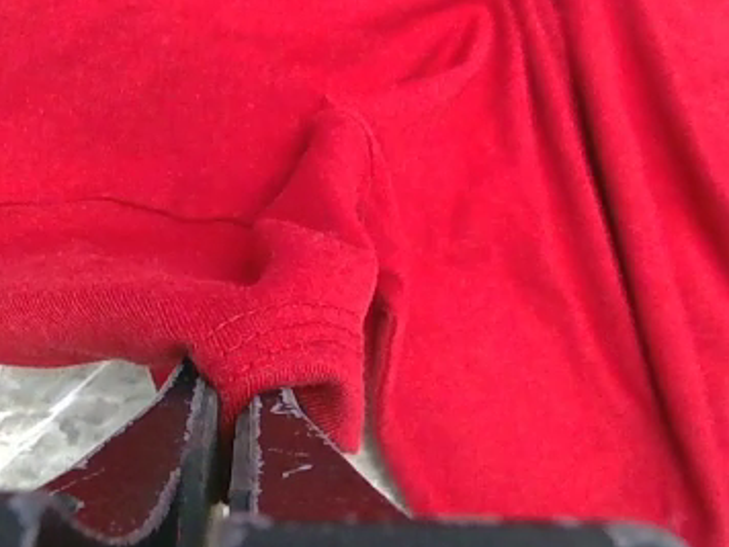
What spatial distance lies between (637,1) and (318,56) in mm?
142

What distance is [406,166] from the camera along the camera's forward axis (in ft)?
0.997

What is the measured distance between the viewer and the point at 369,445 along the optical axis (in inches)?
11.72

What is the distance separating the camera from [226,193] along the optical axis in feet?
0.873

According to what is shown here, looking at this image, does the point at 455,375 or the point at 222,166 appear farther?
the point at 455,375

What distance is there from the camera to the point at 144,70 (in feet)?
0.845

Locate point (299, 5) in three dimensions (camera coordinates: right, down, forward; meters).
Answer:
(-0.023, -0.096, 0.285)

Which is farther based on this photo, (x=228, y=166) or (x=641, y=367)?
(x=641, y=367)

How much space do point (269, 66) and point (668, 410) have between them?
222 mm

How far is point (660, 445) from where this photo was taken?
36.1 cm

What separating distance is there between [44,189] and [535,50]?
7.86 inches

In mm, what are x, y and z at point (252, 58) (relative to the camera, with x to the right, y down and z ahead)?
(-39, -75, 275)

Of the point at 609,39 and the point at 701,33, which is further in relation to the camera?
the point at 701,33

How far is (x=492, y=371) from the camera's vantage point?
323 millimetres

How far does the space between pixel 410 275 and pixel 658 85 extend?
141 millimetres

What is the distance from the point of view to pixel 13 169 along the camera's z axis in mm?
235

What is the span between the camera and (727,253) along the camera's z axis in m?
0.380
